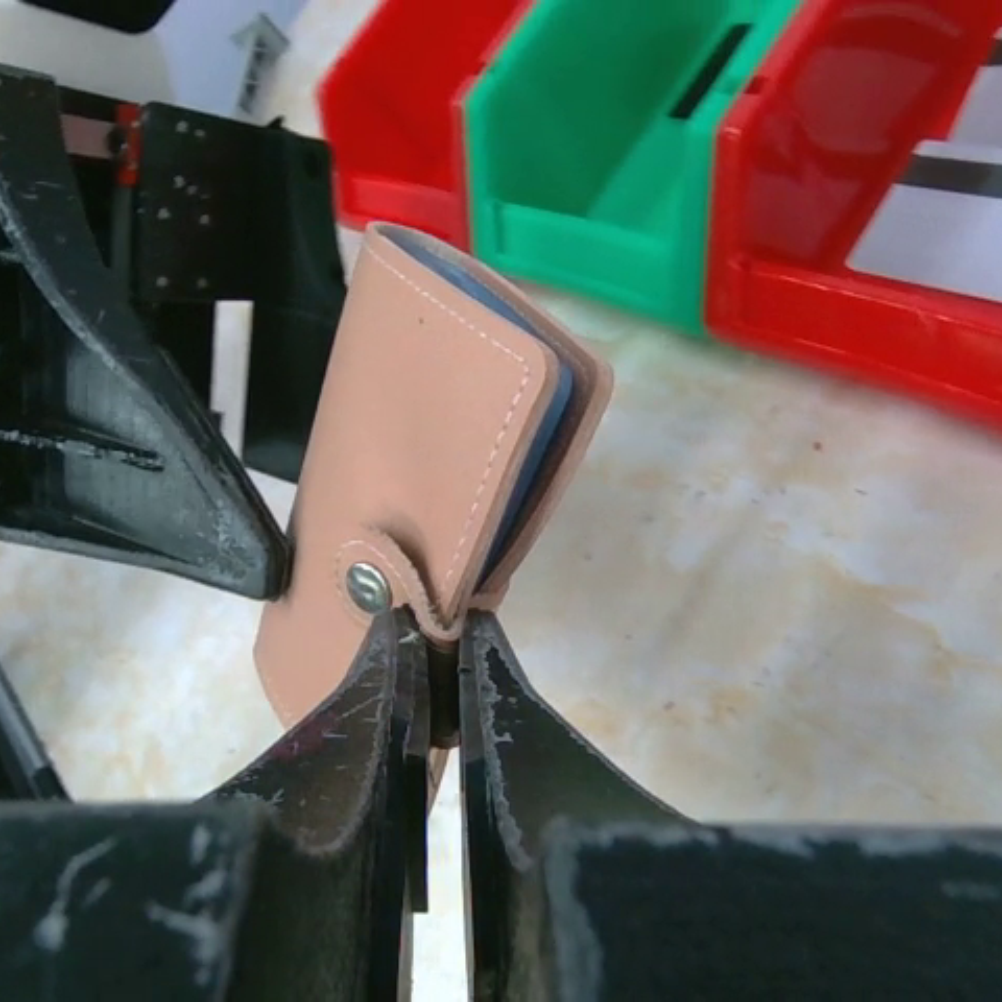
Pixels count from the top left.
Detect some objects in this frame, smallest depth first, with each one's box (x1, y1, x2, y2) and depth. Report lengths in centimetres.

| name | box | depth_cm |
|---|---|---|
| green plastic bin | [463, 0, 800, 336] | 38.4 |
| red plastic bin | [317, 0, 532, 248] | 44.8 |

